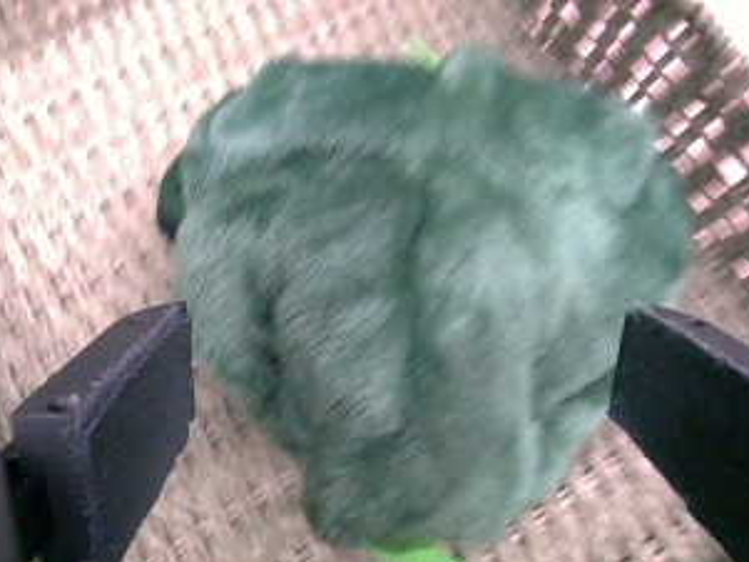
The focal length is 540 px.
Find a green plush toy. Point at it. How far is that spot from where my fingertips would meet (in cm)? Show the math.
Where the fingertips would meet: at (402, 334), depth ≈ 11.4 cm
Green plush toy: at (424, 215), depth ≈ 14.4 cm
Forward = object depth − fingertip depth = 14.4 − 11.4 = 3.0 cm
Right of the fingertips ≈ 0.9 cm
Down from the fingertips ≈ -3.0 cm
Straight-line distance = √(forward² + right² + down²) = √(3.0² + 0.9² + (-3.0)²) = 4.3 cm
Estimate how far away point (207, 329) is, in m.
0.161
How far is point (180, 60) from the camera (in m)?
0.225
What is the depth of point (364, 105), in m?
0.156
